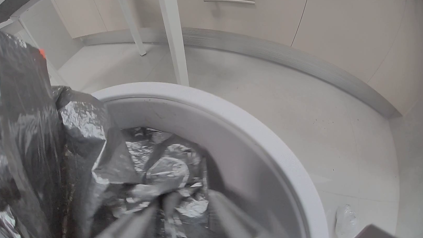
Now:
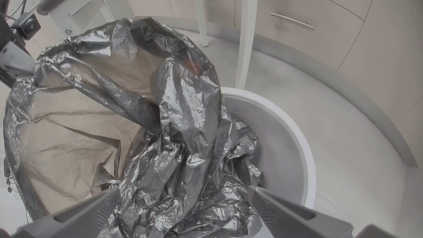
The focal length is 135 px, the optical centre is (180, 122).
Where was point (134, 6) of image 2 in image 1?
[68, 28]
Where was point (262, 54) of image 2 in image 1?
[207, 50]
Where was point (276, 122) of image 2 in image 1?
[217, 130]
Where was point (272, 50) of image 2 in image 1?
[216, 43]
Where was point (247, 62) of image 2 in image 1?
[182, 56]
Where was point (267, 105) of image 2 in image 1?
[187, 100]
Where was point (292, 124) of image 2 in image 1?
[253, 126]
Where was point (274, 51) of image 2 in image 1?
[218, 44]
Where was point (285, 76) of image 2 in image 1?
[236, 67]
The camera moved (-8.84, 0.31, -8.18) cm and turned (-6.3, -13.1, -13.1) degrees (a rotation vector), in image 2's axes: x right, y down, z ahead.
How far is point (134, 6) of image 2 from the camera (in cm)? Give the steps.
Same point in image 1: (68, 28)
Lens distortion: too large to triangulate
Depth ≈ 74.5 cm
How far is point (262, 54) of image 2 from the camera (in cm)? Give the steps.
Same point in image 1: (207, 50)
Lens distortion: too large to triangulate
Depth ≈ 53.3 cm
